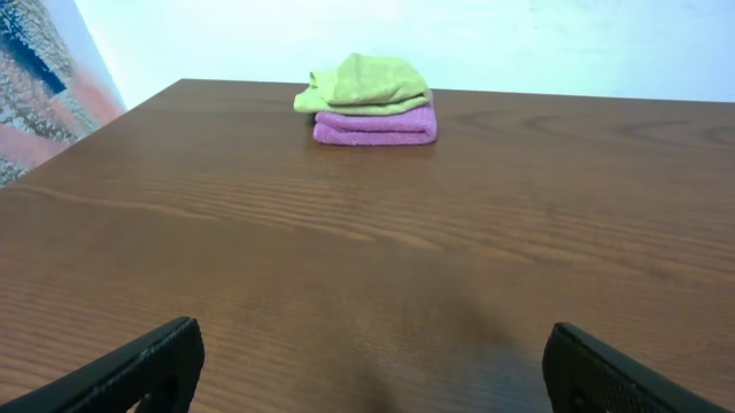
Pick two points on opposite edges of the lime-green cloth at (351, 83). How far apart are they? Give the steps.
Real span ~ 16.1 cm
Opposite edges: (310, 82), (426, 86)
Span in pixels = sqrt((426 - 310)**2 + (86 - 82)**2) = 116 px
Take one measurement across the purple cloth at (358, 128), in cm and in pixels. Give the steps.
Real span ~ 15.3 cm
Opposite edges: (313, 133), (436, 121)
Span in pixels = sqrt((436 - 313)**2 + (133 - 121)**2) = 124 px
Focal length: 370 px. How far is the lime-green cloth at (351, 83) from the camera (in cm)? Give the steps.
Depth = focal length * real span / span in pixels = 370 * 16.1 / 116 = 51.4 cm
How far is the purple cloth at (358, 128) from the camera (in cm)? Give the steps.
Depth = focal length * real span / span in pixels = 370 * 15.3 / 124 = 45.7 cm
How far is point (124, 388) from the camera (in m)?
0.07
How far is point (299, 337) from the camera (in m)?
0.27
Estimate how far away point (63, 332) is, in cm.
28.5
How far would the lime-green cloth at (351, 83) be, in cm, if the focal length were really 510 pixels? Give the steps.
Depth = focal length * real span / span in pixels = 510 * 16.1 / 116 = 70.8 cm
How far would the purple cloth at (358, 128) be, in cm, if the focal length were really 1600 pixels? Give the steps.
Depth = focal length * real span / span in pixels = 1600 * 15.3 / 124 = 197.4 cm
